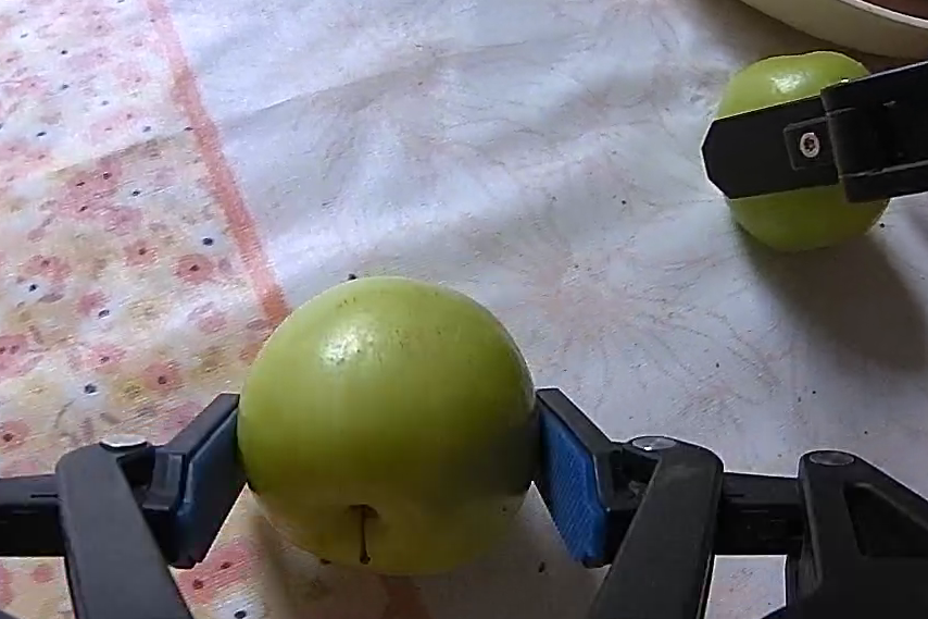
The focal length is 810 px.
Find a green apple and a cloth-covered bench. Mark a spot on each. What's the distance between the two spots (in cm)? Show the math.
Green apple: pixel (388, 424), depth: about 11.9 cm
Cloth-covered bench: pixel (456, 82), depth: about 24.3 cm
Difference in the image plane: about 7.6 cm
Depth difference = 24.3 - 11.9 = 12.4 cm
Total distance = sqrt(difference in the image plane^2 + depth difference^2) = sqrt(7.6^2 + 12.4^2) = 14.5 cm
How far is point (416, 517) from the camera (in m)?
0.121
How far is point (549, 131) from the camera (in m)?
0.233
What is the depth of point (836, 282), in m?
0.206
